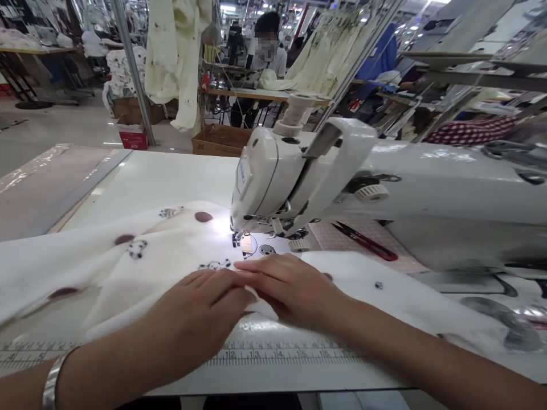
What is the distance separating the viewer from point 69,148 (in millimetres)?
326

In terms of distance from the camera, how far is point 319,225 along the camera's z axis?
0.360 metres

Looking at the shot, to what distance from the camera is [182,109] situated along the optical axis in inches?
28.81

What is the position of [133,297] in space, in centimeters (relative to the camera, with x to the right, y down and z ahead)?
(-15.1, 13.7, 16.1)

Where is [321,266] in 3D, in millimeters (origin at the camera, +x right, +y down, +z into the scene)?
(67, 124, 305)

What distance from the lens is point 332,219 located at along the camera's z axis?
15.01 inches

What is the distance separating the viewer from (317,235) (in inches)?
13.67

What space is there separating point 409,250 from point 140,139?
6.692ft

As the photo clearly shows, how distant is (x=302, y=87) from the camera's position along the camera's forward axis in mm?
1756

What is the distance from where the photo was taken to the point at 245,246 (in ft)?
0.929

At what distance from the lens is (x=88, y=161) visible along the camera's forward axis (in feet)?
1.031

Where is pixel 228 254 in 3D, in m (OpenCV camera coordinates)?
(-0.067, 0.099, 0.259)

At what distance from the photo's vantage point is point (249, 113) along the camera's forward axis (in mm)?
1514

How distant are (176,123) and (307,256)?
2.972 ft

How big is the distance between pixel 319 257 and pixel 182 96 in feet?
3.112
